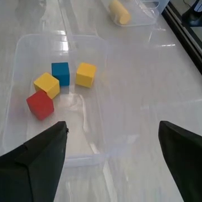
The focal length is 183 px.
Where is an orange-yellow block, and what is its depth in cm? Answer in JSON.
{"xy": [84, 74], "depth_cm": 31.7}
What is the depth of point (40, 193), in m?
0.072
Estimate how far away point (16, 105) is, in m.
0.303
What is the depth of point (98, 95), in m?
0.338
